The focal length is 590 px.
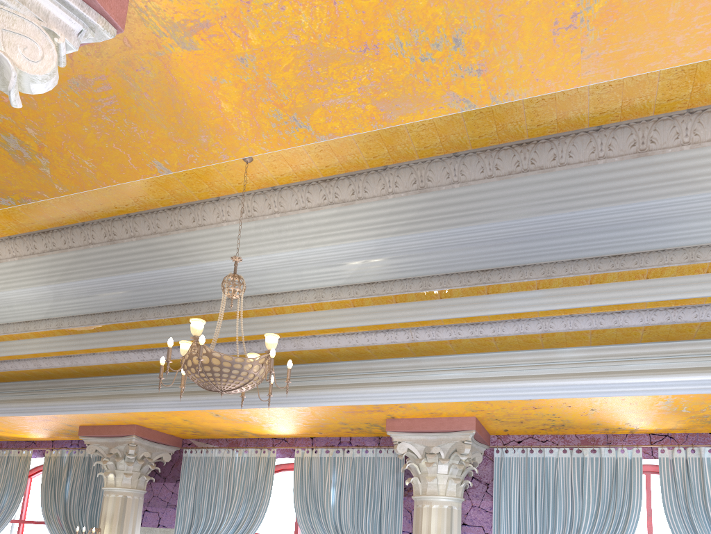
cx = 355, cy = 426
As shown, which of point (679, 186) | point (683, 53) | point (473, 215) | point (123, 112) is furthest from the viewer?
point (473, 215)

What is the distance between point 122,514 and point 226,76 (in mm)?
7584

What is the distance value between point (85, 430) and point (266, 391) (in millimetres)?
3534

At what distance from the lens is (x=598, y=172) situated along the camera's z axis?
15.0ft

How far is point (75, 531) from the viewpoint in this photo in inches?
378

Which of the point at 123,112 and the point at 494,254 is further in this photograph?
the point at 494,254

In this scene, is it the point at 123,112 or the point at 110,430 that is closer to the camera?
the point at 123,112

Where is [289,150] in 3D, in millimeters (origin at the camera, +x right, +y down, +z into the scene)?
(-547, -2302, 4956)

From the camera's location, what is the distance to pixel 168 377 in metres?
7.70

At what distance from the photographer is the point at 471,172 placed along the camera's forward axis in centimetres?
486

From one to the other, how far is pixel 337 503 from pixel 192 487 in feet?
7.88

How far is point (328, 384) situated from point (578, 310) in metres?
2.71

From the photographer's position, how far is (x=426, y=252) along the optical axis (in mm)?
5447

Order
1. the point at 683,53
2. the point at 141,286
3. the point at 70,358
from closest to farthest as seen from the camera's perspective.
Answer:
the point at 683,53 < the point at 141,286 < the point at 70,358

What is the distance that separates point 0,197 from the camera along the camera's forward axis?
2.79 metres

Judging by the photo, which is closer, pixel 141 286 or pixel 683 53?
pixel 683 53

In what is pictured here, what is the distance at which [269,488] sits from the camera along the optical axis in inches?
334

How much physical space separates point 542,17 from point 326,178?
150 inches

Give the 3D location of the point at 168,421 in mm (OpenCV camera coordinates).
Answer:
(-2526, -73, 8026)

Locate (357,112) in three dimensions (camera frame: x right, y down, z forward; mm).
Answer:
(6, -1109, 2102)

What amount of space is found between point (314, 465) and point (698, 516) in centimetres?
471

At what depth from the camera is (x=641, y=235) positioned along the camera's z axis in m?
4.84

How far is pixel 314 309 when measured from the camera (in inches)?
239
